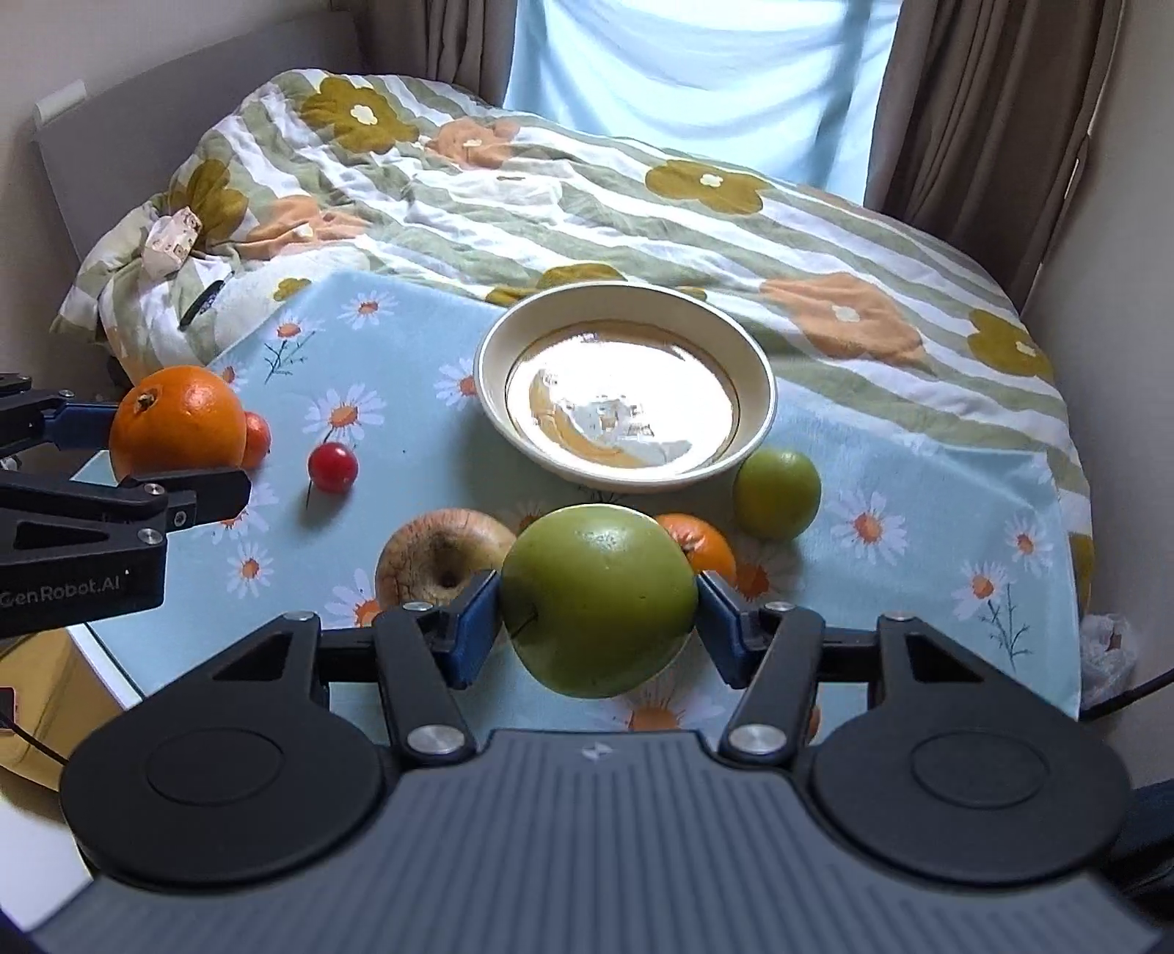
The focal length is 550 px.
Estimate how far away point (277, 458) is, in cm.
32.8
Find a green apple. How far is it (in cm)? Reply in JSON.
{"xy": [596, 588], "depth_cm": 12.0}
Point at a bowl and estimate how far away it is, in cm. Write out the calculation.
Pixel: (633, 389)
Opposite edges: (474, 363), (774, 411)
Size in the image = √((774 − 474)² + (411 − 363)²) = 304 px
True size ≈ 19.7 cm
Distance = focal length × true size ÷ size in the image = 550 × 19.7 ÷ 304 = 35.6 cm
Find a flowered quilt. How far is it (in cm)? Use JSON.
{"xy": [401, 177], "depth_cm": 103.6}
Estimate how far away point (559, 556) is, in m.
0.125
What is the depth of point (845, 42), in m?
1.056
